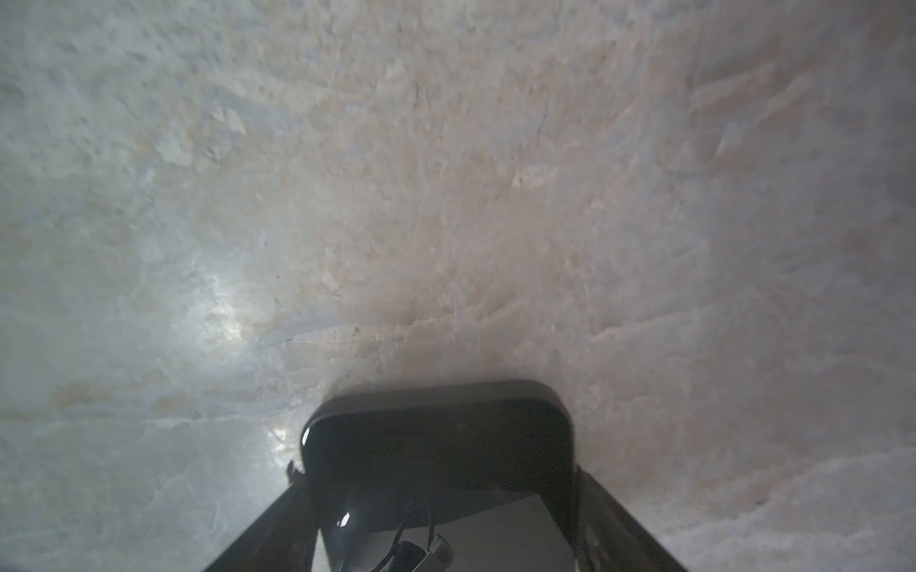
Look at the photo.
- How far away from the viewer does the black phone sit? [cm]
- 8.6 centimeters.
